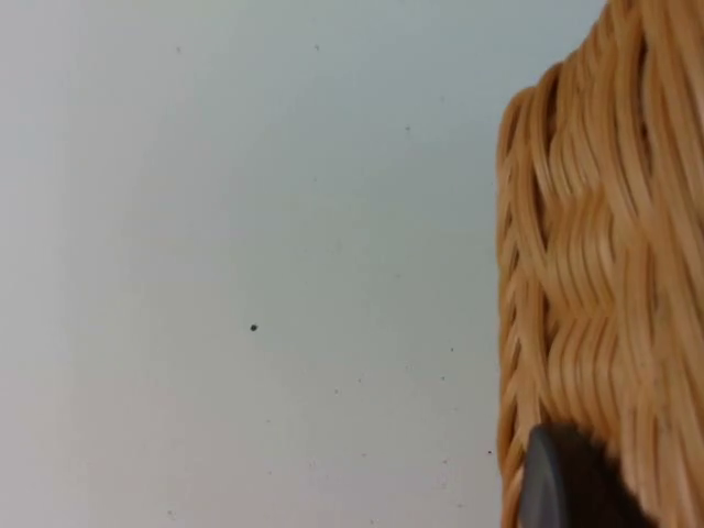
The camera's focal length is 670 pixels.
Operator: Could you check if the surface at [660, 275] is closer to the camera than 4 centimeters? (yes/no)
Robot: no
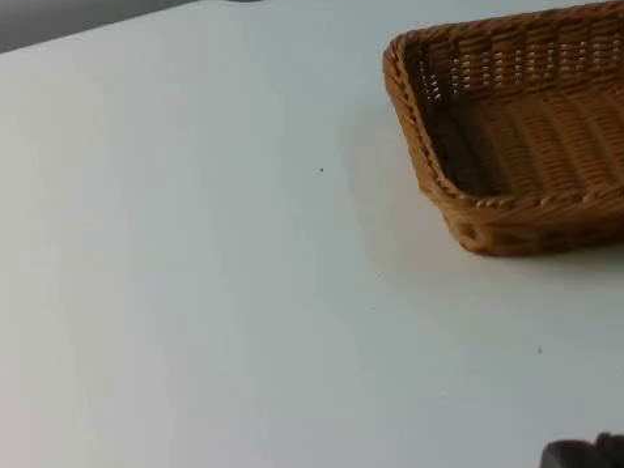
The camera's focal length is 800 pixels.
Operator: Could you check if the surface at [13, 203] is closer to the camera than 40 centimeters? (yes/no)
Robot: no
